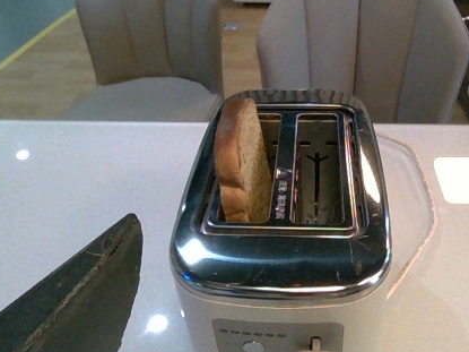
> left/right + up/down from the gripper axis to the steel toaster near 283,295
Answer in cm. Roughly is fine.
Left: 1 centimeter, down: 15 centimeters
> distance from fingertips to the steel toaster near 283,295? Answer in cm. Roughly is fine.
Roughly 18 centimeters
